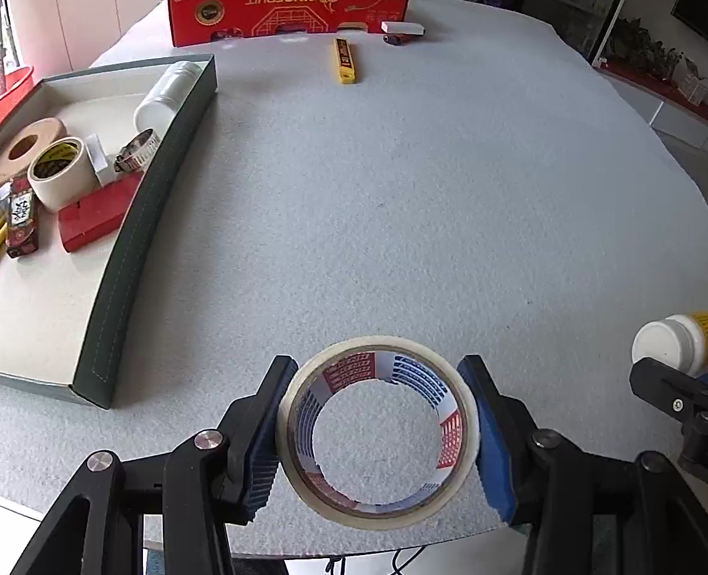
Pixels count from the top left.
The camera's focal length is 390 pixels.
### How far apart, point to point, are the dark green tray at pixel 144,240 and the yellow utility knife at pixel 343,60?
10.5 inches

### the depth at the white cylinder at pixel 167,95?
8.8 inches

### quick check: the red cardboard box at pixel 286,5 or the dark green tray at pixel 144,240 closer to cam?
the dark green tray

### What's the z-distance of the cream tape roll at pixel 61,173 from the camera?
7.2 inches

